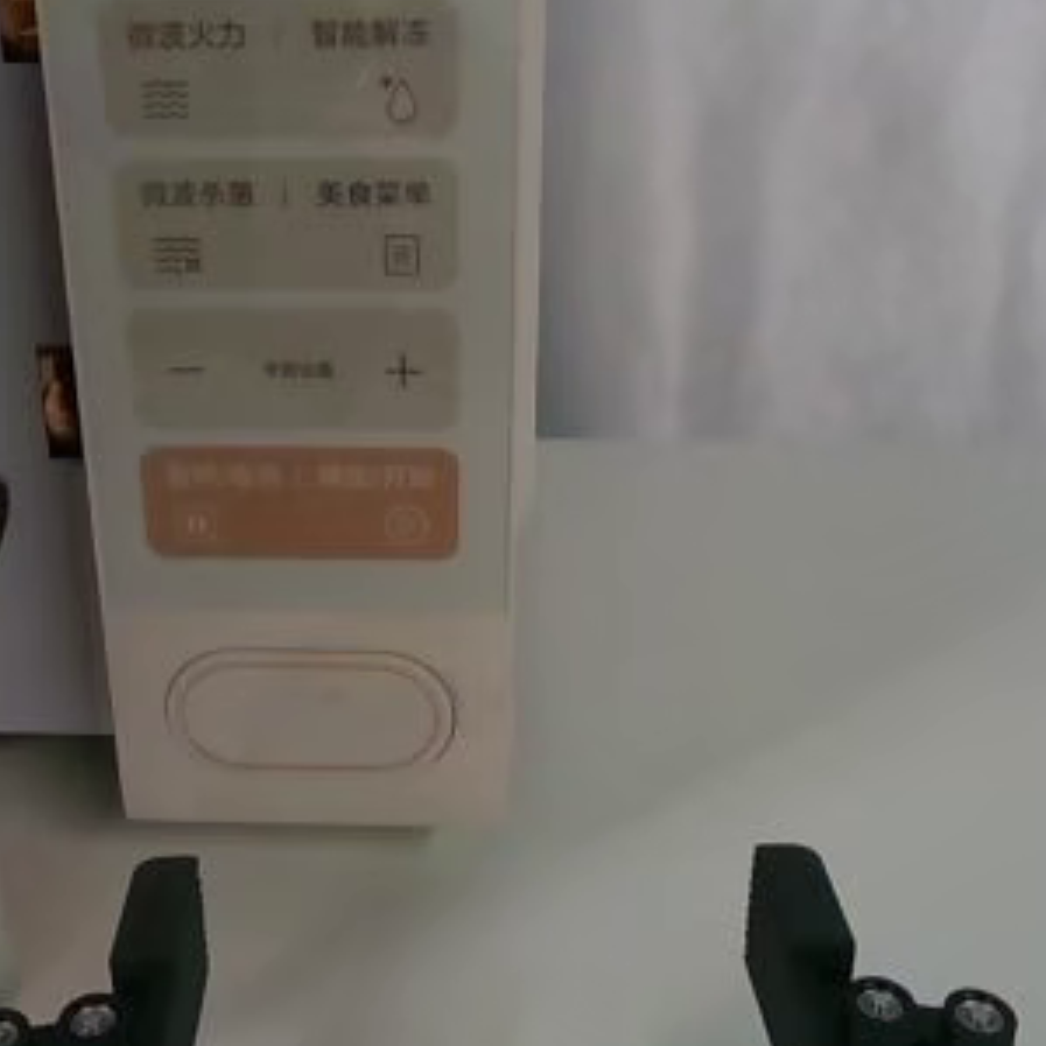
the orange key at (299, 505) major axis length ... 6cm
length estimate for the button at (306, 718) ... 6cm
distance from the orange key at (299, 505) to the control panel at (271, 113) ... 7cm
